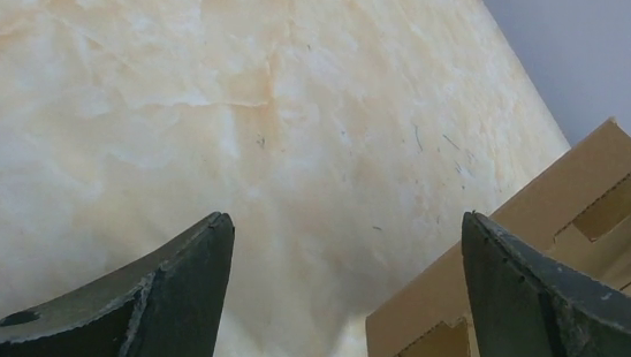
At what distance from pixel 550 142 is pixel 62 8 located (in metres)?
0.62

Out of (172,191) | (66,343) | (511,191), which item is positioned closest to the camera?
(66,343)

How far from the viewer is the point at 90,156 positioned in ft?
0.54

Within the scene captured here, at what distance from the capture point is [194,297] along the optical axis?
0.12m

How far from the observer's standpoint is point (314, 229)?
229 millimetres

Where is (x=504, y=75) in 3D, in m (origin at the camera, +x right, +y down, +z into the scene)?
(0.234, -0.127, 0.595)

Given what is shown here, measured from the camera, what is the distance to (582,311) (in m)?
0.07

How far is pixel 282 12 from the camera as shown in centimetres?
27.9

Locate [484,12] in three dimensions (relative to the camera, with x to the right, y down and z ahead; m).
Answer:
(0.224, -0.220, 0.637)

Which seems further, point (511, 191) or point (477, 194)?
point (511, 191)

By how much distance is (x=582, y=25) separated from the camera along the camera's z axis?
27.32 inches

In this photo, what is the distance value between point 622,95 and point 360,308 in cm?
69.0

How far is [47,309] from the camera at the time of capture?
81mm

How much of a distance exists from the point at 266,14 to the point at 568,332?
9.08 inches

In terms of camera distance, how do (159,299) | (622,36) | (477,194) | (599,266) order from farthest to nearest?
1. (622,36)
2. (477,194)
3. (599,266)
4. (159,299)

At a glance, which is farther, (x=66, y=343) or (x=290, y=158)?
(x=290, y=158)

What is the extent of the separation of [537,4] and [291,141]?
24.34 inches

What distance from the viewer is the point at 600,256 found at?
0.841 ft

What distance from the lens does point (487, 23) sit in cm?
62.9

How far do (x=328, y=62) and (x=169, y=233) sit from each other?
0.526 ft

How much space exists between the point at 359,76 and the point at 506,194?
0.660 ft

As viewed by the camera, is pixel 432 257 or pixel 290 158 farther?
pixel 432 257

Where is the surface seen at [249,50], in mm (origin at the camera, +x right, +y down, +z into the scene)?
(-32, -63, 245)
